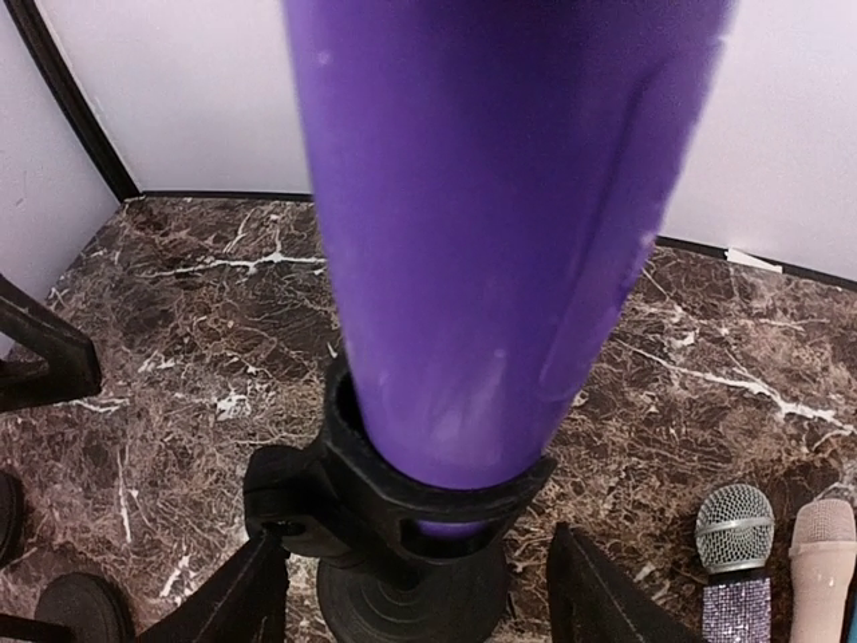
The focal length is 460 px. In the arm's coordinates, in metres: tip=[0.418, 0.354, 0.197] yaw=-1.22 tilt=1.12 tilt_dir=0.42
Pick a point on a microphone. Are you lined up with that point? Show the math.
Microphone: pixel (737, 516)
Spot straight below the gripper: (417, 555)
Gap right in the image ≈ 0.157 m
Gap up in the image ≈ 0.021 m
Image right, in the arm's axes = (cos(yaw), sin(yaw)) = (cos(-1.22), sin(-1.22)) = (0.344, -0.939)
Image up, in the arm's axes = (-sin(yaw), cos(yaw)) = (0.939, 0.344)
Move = gap right × image right + gap up × image up = 0.157 × (0.344, -0.939) + 0.021 × (0.939, 0.344) = (0.074, -0.140) m
New position = tip + move = (0.418, 0.354) + (0.074, -0.140) = (0.492, 0.214) m
Length of the move = √(0.074² + (-0.140)²) = 0.158 m
Lined up (within 0.02 m)? 0.158 ≥ 0.02, so no
